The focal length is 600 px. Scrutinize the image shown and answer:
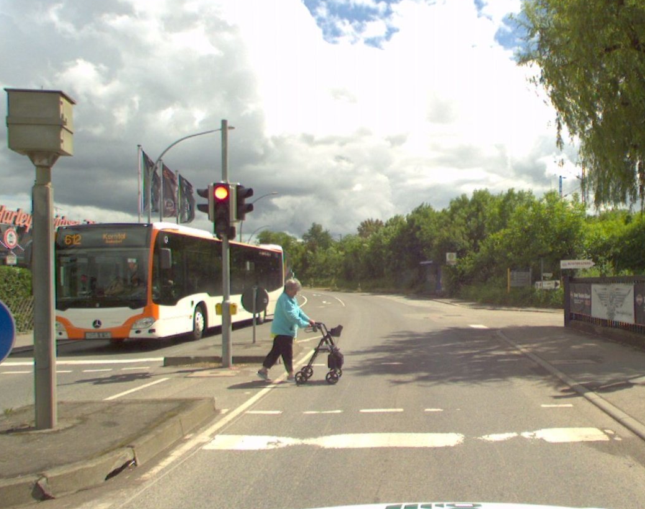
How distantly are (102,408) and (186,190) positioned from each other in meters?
32.4

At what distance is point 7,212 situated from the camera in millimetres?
32591

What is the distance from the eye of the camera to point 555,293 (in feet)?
104

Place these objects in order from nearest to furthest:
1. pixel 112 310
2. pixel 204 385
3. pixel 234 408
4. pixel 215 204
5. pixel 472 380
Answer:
pixel 234 408
pixel 472 380
pixel 204 385
pixel 215 204
pixel 112 310

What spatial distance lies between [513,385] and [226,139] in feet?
21.1

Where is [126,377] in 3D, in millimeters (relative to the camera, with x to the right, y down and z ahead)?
(-2982, 1953, 10193)

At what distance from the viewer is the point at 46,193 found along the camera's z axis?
595cm

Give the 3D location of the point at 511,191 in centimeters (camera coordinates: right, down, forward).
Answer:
(1309, -427, 3964)

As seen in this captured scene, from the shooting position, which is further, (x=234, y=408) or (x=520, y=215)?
(x=520, y=215)

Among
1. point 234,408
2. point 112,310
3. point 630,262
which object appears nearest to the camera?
point 234,408

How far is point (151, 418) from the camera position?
629 centimetres

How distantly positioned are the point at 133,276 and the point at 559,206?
25.0 meters

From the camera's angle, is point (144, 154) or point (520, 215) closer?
point (144, 154)

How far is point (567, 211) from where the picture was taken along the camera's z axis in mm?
33007

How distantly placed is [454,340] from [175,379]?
22.1 feet

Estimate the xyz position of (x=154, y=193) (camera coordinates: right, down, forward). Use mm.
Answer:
(-7894, -2937, 31701)

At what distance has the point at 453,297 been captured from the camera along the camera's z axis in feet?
144

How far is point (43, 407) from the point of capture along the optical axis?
7.17 metres

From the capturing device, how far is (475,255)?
4205 centimetres

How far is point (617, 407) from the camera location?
6.13m

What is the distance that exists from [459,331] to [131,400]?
10.7 meters

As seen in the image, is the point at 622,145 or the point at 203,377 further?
the point at 622,145

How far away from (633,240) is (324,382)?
30729mm
